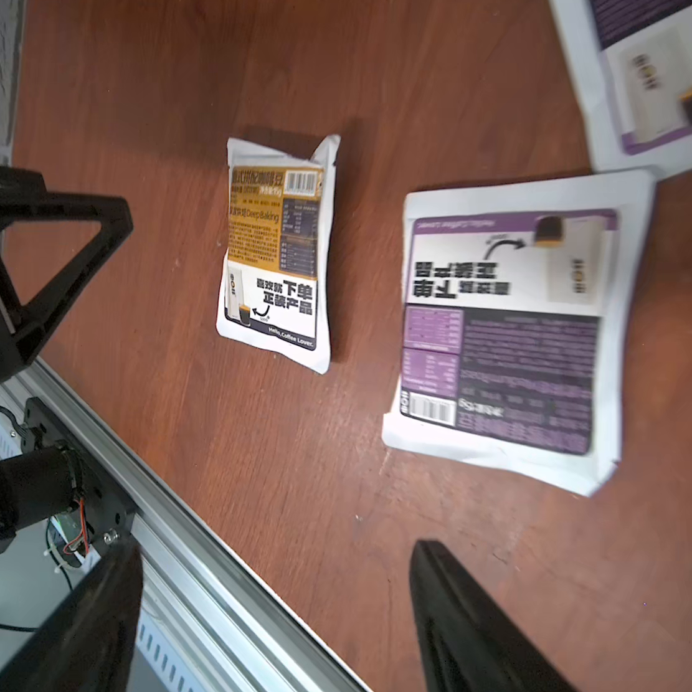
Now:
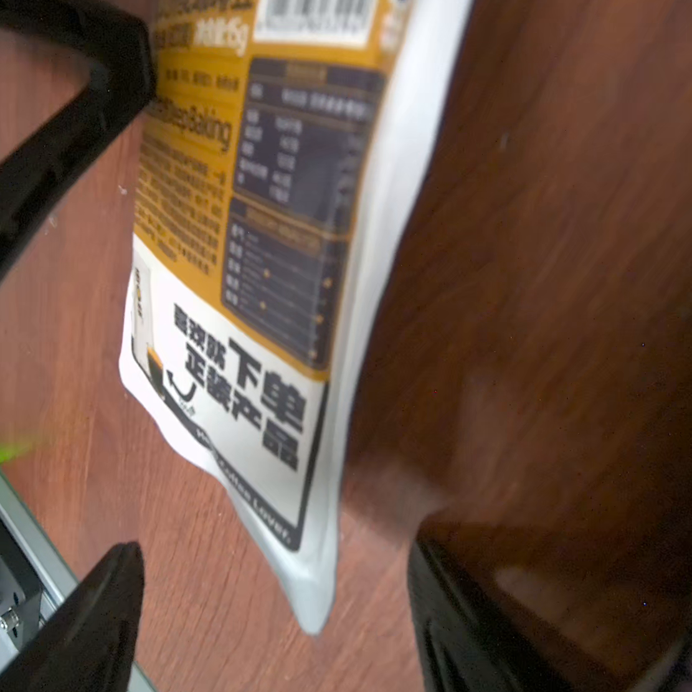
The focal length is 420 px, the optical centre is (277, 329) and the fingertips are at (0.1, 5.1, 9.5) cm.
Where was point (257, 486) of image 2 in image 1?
[298, 331]
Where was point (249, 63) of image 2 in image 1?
[282, 199]
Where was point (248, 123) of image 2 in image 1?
[284, 214]
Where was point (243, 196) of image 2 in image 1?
[285, 234]
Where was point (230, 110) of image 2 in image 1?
[277, 211]
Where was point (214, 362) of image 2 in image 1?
[277, 292]
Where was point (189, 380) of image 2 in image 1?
[265, 306]
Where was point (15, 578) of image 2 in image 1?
[120, 501]
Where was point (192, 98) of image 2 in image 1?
[261, 208]
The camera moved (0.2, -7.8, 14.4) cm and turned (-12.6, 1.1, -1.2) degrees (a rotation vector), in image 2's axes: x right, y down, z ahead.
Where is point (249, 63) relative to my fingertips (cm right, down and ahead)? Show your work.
Same point in image 1: (282, 199)
Lens distortion: small, but non-square pixels can throw off triangulation
Depth by eye ~ 7.6 cm
Right of the camera ~ -0.5 cm
Down from the camera ~ -4.5 cm
From the fingertips = (right, down, depth) - fingertips = (-0.5, -4.5, 7.6) - (0.1, 5.1, 9.5) = (-0.6, -9.6, -1.9) cm
Would closing now pinch that exact spot? no
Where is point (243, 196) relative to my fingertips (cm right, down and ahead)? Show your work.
Same point in image 1: (285, 234)
Lens distortion: small, but non-square pixels can throw off triangulation
Depth by eye ~ 8.2 cm
Right of the camera ~ -0.7 cm
Down from the camera ~ -2.4 cm
From the fingertips = (right, down, depth) - fingertips = (-0.7, -2.4, 8.2) - (0.1, 5.1, 9.5) = (-0.8, -7.5, -1.3) cm
Would closing now pinch that exact spot? no
